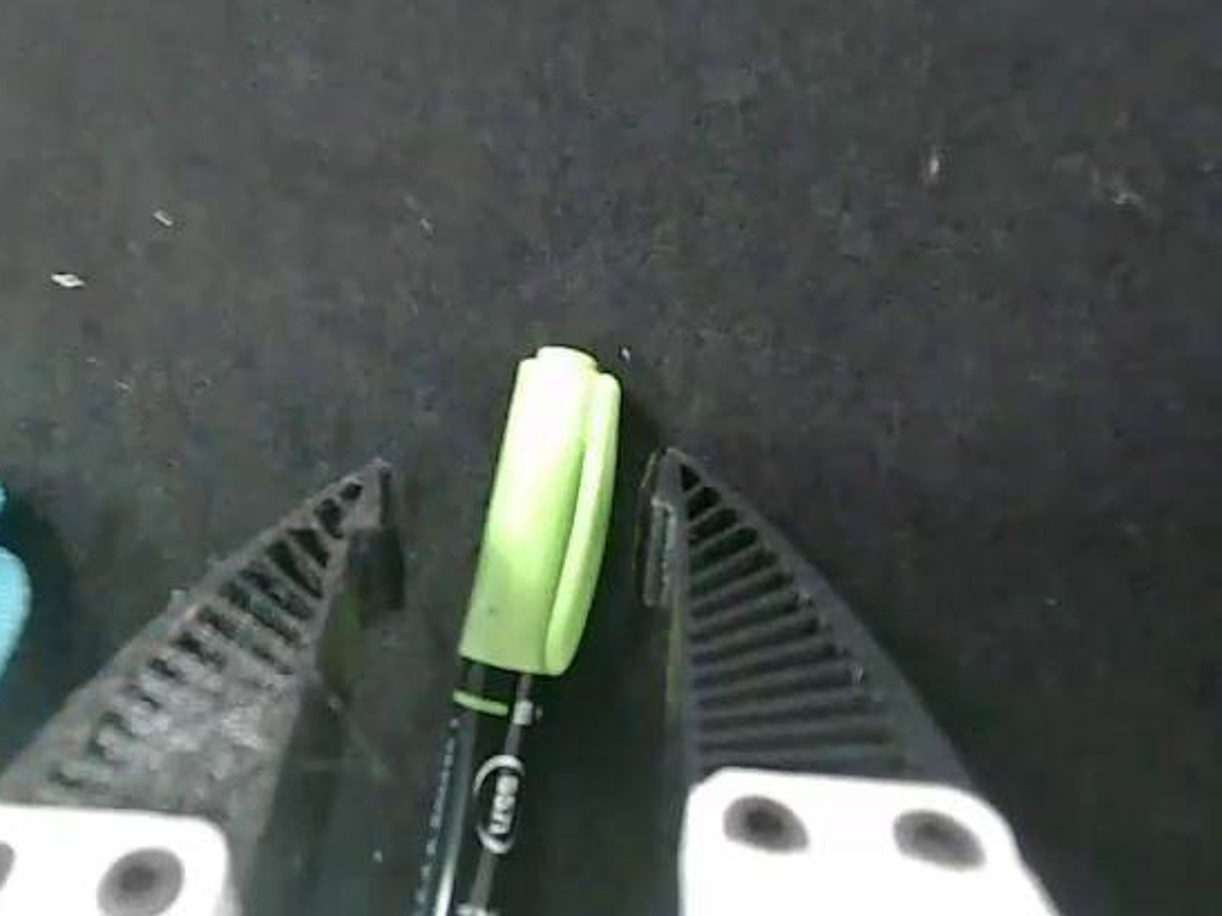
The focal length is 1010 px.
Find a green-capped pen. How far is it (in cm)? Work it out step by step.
Pixel: (548, 508)
Edges: (466, 626), (575, 649)
Span in the image = sqrt((575 - 466)^2 + (649 - 626)^2) = 111 px
Real span: about 1.5 cm
Depth = focal length * real span / span in the image = 1010 * 1.5 / 111 = 13.6 cm
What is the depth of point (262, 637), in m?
0.100
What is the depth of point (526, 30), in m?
0.165
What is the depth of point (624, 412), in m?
0.143
